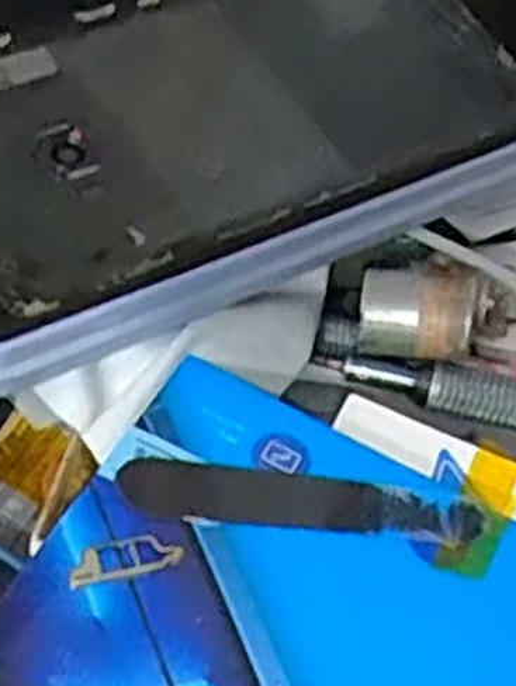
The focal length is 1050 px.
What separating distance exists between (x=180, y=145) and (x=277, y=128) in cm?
2.5

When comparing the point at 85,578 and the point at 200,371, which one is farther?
the point at 200,371

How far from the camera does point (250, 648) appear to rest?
18.3cm

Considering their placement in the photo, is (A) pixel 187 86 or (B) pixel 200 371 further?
(A) pixel 187 86

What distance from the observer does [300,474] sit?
0.687 feet

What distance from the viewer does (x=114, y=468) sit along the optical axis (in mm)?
203

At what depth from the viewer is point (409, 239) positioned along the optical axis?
0.26 m

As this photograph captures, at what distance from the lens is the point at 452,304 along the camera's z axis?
0.23 m

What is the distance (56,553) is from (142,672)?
0.03m

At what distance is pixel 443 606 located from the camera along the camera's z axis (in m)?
0.20

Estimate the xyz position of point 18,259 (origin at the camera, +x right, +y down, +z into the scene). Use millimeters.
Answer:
(-50, -18, 220)

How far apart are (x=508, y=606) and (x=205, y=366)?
0.08 m

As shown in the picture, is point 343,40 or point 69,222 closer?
point 69,222

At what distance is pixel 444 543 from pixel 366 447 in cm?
2.7

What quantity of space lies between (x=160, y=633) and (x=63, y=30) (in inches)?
5.94

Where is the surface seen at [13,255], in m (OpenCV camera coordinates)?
(-0.051, -0.018, 0.220)

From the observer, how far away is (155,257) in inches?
8.86

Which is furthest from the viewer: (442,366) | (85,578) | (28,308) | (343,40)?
(343,40)

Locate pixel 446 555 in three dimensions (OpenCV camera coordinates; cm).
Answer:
(3.6, 4.1, 20.2)

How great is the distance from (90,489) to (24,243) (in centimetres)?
5.7

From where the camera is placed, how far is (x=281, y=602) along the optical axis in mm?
190

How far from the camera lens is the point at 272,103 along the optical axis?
26.1 cm

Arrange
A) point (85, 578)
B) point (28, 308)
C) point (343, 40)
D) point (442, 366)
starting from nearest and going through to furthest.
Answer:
point (85, 578)
point (28, 308)
point (442, 366)
point (343, 40)
